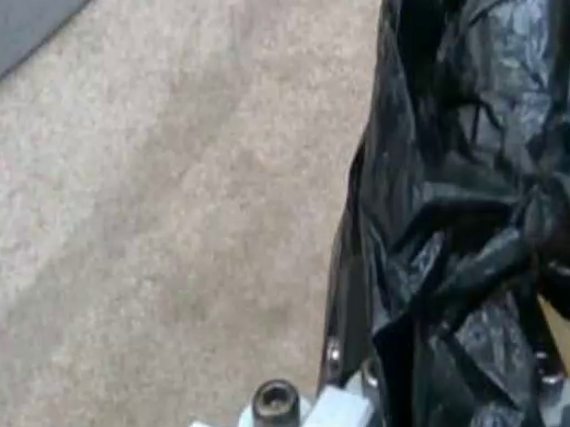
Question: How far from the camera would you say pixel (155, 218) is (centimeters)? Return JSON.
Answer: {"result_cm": 45.8}

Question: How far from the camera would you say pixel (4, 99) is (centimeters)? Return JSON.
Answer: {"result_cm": 52.0}

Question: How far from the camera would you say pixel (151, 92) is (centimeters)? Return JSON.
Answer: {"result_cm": 52.5}

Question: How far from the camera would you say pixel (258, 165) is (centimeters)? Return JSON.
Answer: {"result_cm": 48.3}

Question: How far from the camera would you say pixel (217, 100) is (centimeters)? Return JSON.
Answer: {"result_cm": 52.0}

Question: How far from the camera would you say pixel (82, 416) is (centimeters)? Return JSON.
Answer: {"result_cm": 38.0}

